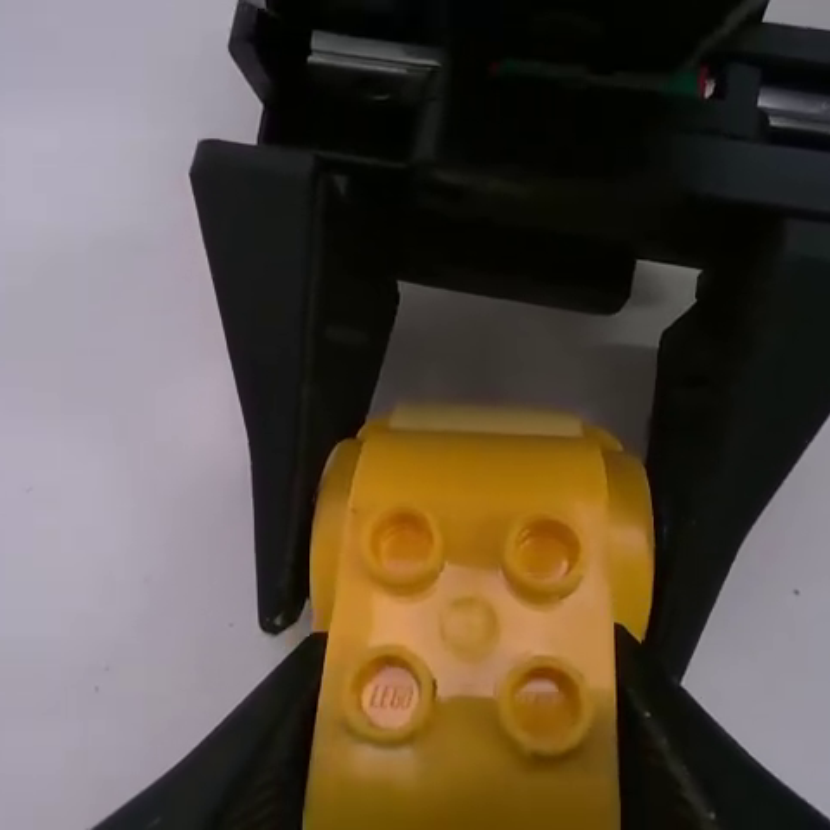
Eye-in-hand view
I need to move sideways to line up with the yellow block assembly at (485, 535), and the move is 0.002 metres to the right.
To be aimed dead at the yellow block assembly, I should move in my camera view up.
Measured from the camera, the yellow block assembly is 0.082 metres away.
